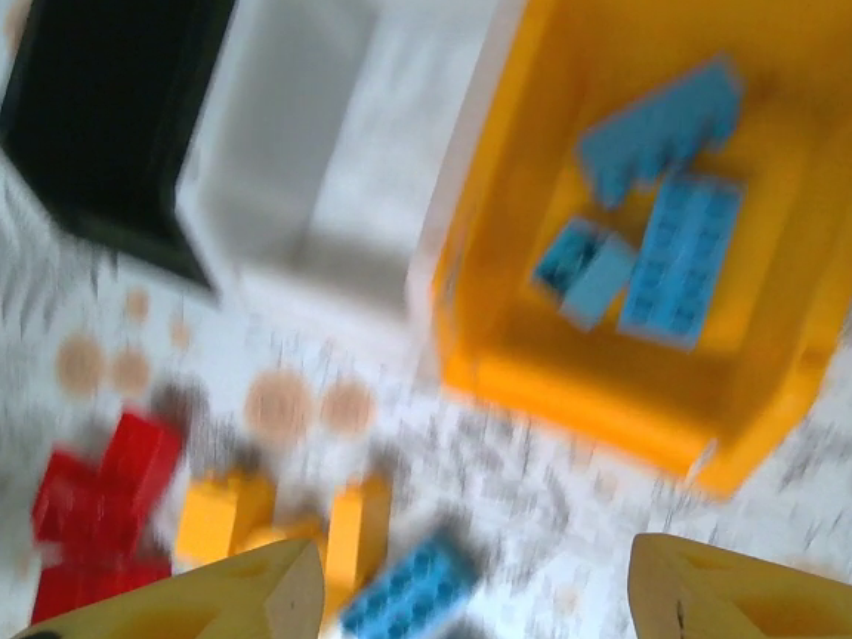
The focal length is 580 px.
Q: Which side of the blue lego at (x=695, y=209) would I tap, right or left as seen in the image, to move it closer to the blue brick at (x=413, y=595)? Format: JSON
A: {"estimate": "right"}
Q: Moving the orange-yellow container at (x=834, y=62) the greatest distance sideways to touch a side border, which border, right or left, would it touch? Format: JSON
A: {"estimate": "left"}
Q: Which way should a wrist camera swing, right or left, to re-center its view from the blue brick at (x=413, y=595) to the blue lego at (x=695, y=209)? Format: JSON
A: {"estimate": "right"}
